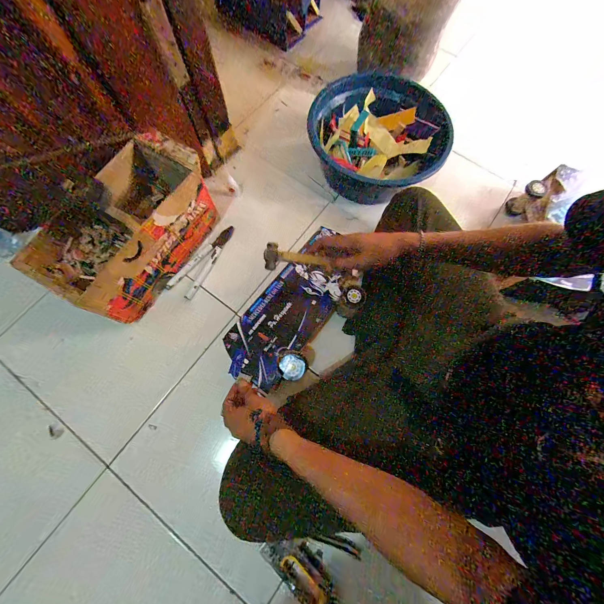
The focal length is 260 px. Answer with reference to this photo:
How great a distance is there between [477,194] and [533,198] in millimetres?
133

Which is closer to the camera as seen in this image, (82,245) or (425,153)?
(82,245)

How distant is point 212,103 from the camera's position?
0.594 metres

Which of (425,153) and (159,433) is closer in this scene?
(159,433)

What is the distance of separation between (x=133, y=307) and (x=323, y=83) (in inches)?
32.89

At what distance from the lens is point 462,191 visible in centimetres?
76.2

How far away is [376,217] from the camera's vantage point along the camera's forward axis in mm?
717

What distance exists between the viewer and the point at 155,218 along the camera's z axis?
50.9 cm

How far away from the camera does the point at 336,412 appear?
481 mm

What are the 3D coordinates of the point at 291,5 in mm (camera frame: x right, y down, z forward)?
(-29, -827, 735)

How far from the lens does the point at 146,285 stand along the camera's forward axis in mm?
559

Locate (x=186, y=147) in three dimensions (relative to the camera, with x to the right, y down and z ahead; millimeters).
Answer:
(-237, -316, 539)

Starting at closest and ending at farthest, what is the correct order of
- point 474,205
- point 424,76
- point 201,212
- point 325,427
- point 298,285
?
point 325,427, point 298,285, point 201,212, point 474,205, point 424,76

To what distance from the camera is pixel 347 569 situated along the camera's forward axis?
457 millimetres

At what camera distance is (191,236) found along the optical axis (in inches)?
23.80

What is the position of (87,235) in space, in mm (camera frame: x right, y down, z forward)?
(-435, -134, 534)

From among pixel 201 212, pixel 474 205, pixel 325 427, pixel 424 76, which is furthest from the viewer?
pixel 424 76

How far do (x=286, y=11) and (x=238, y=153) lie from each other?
0.440 meters

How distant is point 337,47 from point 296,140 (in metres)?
0.428

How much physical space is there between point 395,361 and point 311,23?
1098mm

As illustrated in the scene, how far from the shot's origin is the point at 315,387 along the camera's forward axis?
0.506m

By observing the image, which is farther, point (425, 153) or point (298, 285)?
point (425, 153)

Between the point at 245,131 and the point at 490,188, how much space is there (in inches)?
28.48
